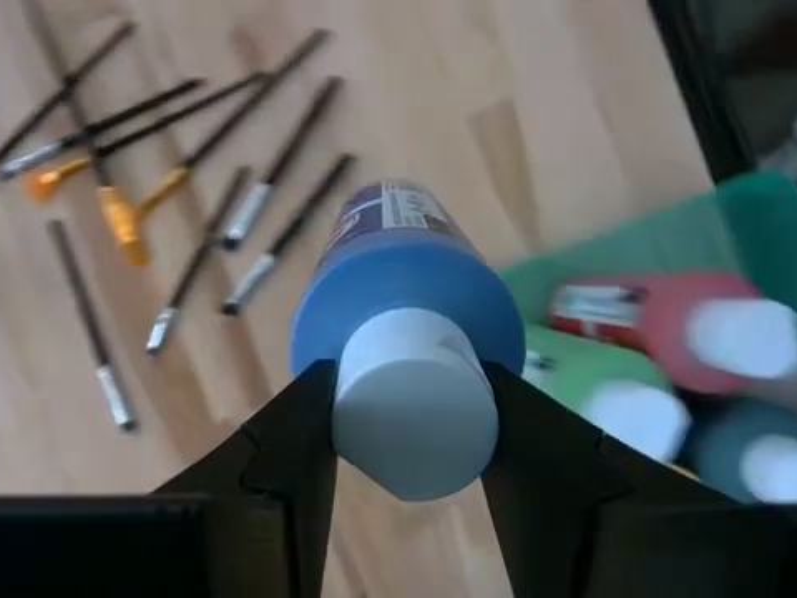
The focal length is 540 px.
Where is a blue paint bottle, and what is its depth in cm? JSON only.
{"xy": [407, 314], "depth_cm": 10.2}
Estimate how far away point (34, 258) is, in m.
0.36
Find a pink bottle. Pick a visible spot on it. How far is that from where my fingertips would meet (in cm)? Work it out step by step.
Where the fingertips would meet: at (407, 397), depth ~ 11.0 cm
Pink bottle: at (694, 318), depth ~ 20.7 cm
Ahead = object depth - fingertip depth = 20.7 - 11.0 = 9.7 cm
Right of the fingertips ~ 12.1 cm
Down from the fingertips ~ -1.3 cm
Straight-line distance = sqrt(ahead**2 + right**2 + down**2) = sqrt(9.7**2 + 12.1**2 + (-1.3)**2) = 15.6 cm
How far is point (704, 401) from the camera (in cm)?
22.3
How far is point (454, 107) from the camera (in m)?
0.35
